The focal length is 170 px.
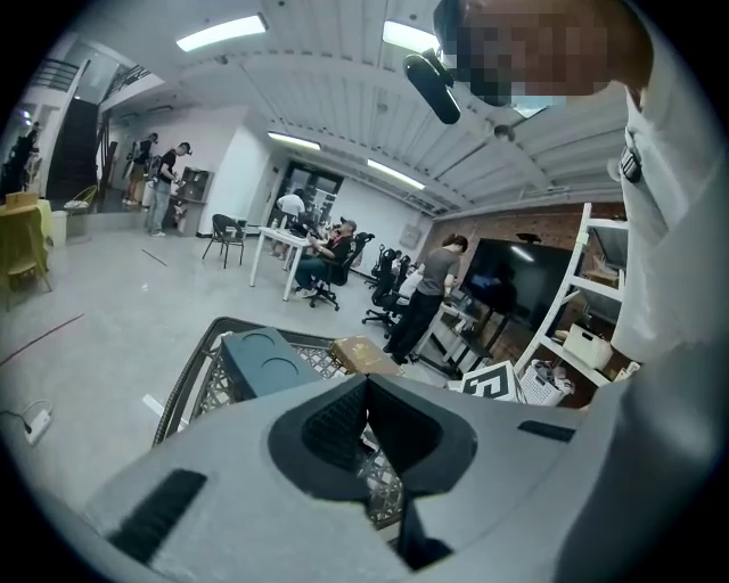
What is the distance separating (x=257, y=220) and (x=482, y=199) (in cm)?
578.2

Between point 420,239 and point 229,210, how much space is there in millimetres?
4893

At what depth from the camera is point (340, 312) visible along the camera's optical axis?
7.940ft

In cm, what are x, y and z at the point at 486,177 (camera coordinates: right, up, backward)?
(205.9, 190.4, -221.5)

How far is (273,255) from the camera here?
11.570 ft

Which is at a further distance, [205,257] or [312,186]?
[312,186]

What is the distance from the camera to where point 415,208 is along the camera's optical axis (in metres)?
4.444

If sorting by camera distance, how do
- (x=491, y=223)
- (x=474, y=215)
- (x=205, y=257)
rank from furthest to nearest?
(x=474, y=215) > (x=491, y=223) > (x=205, y=257)

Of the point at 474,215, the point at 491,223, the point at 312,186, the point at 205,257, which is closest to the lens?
the point at 205,257

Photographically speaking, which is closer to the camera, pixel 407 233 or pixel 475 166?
pixel 475 166

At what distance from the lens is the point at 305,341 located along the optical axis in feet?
1.895

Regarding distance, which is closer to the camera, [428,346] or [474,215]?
[428,346]

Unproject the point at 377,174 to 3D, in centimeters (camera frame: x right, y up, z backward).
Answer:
(31.5, 278.5, -368.2)

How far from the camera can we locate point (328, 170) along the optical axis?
4313 millimetres

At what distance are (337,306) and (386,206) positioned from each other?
3426mm

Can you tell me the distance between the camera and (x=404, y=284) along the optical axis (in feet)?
7.416

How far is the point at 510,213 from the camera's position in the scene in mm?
2091

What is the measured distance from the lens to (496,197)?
252.7 centimetres

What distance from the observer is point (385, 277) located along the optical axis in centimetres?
231.6

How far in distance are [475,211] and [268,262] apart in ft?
13.665

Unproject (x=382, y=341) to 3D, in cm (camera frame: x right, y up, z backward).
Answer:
(22.8, -66.6, -216.5)

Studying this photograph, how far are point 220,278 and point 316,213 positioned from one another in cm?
206.9

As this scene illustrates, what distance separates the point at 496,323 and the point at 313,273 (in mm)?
2400
